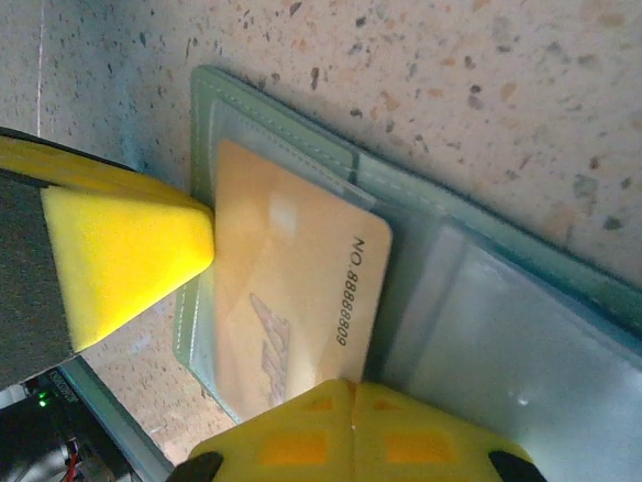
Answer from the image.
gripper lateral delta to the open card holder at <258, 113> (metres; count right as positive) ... -0.022
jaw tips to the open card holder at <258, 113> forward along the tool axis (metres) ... 0.033
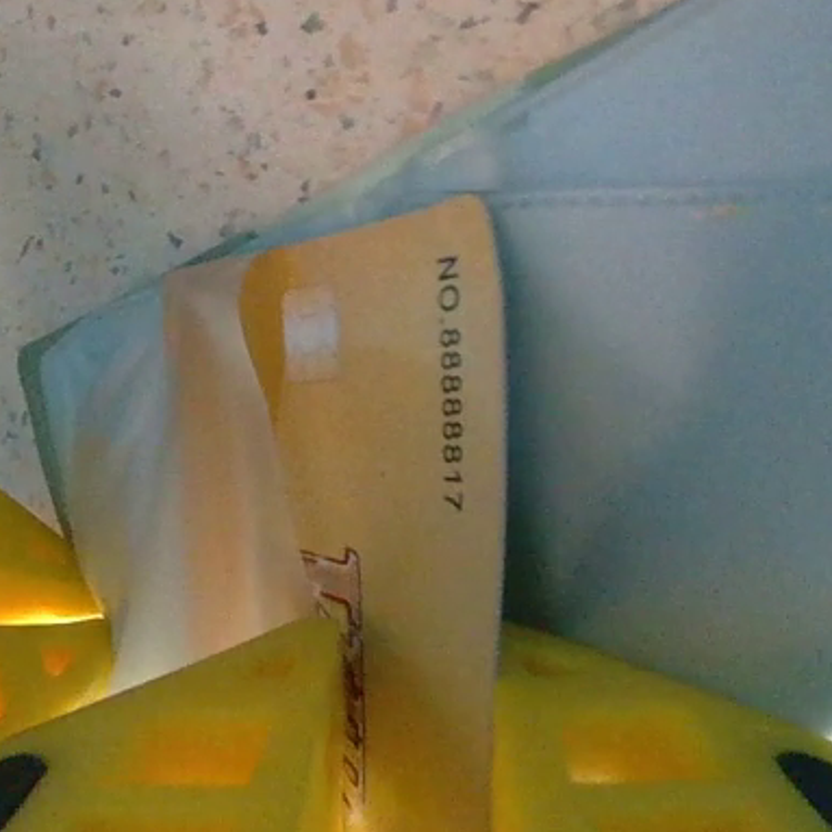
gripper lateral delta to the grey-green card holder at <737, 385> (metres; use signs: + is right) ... 0.030
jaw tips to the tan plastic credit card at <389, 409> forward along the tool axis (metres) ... 0.007
